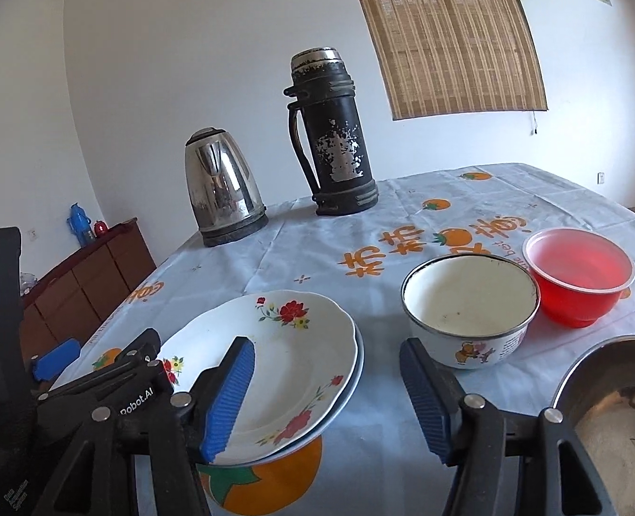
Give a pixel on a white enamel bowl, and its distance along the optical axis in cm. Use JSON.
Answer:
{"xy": [469, 310], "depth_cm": 23.1}

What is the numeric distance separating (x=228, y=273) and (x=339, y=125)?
1.066 ft

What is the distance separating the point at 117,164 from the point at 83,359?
2331mm

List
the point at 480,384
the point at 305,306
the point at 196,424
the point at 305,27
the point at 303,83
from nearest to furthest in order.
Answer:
1. the point at 196,424
2. the point at 480,384
3. the point at 305,306
4. the point at 303,83
5. the point at 305,27

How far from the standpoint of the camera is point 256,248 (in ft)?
1.69

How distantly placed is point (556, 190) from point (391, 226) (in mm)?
380

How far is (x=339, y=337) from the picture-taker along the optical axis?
21.0 centimetres

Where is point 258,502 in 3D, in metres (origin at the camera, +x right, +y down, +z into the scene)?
(-0.037, 0.148, 0.127)

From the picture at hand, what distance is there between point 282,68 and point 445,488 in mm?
1962

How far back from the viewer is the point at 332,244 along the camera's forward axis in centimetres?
44.2

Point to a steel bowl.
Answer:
(633, 423)

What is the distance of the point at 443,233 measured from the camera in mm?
382

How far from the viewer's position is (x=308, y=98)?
1.562ft

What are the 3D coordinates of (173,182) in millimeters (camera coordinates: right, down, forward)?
(-1099, -578, 1975)

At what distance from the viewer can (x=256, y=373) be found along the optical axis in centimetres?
22.6

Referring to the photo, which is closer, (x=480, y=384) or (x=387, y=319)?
(x=480, y=384)

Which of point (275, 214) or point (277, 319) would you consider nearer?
point (277, 319)

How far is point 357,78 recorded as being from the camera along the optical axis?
5.019 ft

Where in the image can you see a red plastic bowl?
(579,277)

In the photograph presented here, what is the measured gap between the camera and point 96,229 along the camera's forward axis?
1909 mm
